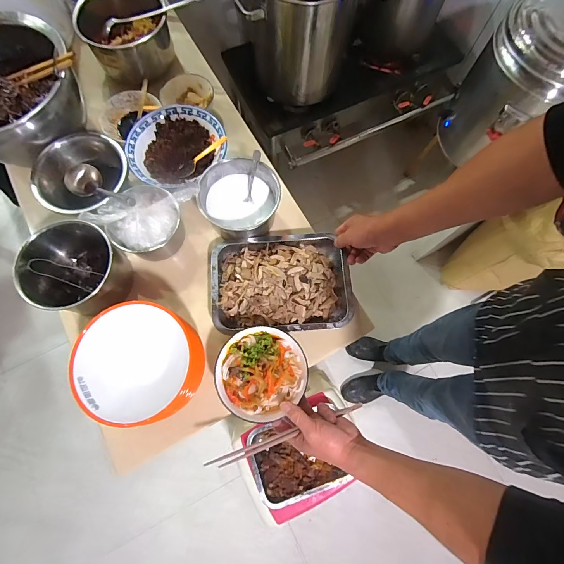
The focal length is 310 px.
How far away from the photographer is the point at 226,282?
1.875 ft

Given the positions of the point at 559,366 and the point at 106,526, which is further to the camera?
the point at 106,526

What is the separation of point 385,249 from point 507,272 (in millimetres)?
905

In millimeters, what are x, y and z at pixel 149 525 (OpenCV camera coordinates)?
(-465, 856, 1087)

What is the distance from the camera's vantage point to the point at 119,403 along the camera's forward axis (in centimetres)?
44.5

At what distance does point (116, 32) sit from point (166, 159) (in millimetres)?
365

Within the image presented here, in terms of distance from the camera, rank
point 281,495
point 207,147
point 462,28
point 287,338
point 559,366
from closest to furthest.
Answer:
point 559,366 < point 287,338 < point 207,147 < point 281,495 < point 462,28

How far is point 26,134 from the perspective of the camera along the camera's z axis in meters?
0.59

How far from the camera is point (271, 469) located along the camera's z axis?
0.77 metres

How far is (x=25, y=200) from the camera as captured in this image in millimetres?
687

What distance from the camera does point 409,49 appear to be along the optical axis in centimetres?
133.6

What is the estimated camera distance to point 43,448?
1.15m

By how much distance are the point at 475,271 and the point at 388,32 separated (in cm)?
100.4

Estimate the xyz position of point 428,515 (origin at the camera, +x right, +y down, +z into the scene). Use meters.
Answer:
(0.163, 0.259, 0.344)

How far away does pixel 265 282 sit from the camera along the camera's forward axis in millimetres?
564

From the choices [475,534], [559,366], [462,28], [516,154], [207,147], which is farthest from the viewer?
[462,28]

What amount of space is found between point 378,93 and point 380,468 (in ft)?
4.30

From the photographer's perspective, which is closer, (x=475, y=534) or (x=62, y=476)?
(x=475, y=534)

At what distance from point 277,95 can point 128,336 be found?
1.13 metres

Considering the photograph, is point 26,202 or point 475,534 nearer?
point 475,534

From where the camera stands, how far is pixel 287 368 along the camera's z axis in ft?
1.62

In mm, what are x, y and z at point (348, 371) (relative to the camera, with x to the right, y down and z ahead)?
(266, 356, 1237)

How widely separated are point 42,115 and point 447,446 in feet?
4.98
